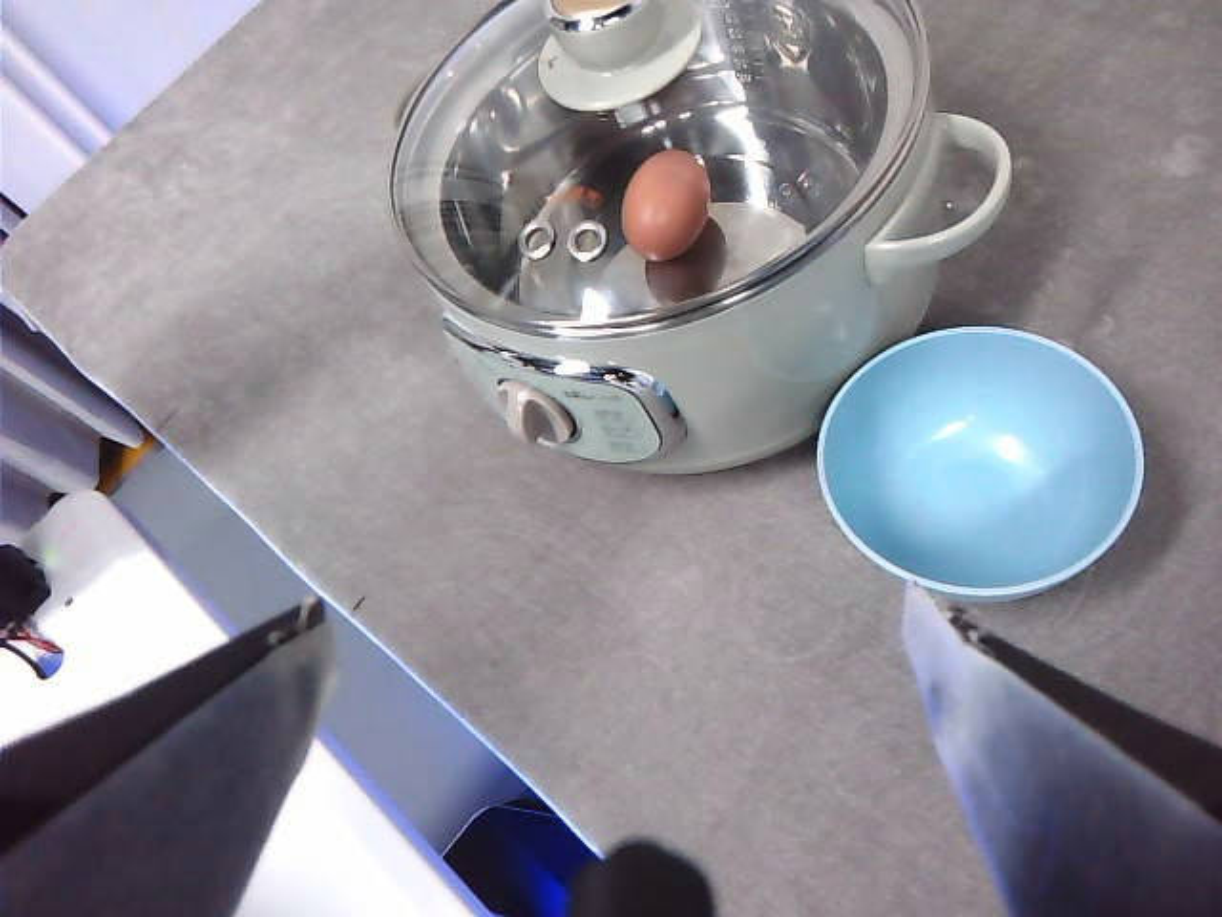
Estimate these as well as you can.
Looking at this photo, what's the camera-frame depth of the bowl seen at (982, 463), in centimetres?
38.4 cm
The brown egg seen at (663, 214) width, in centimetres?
5.0 cm
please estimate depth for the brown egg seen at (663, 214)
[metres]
0.415 m
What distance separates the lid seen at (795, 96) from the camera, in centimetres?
43.0 cm
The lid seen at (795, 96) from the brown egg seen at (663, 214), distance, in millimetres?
92 mm
